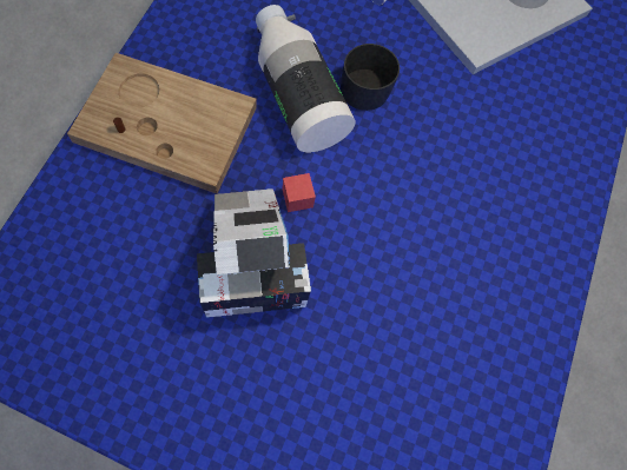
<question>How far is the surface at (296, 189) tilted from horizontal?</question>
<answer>0 degrees.</answer>
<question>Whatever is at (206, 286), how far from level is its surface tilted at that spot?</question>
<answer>0 degrees.</answer>
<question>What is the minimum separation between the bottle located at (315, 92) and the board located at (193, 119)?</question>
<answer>16 mm.</answer>
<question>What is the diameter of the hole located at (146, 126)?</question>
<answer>20 mm.</answer>
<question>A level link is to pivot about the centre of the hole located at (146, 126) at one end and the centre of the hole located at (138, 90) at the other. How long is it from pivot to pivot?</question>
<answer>42 mm.</answer>
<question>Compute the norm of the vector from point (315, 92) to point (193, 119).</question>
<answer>120 mm.</answer>
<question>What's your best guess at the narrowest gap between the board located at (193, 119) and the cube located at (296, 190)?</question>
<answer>55 mm.</answer>
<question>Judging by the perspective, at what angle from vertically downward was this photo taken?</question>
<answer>21 degrees.</answer>
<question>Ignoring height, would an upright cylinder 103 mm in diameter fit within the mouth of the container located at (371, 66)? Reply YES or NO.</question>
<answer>NO.</answer>
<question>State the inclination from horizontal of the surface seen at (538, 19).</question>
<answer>0 degrees.</answer>
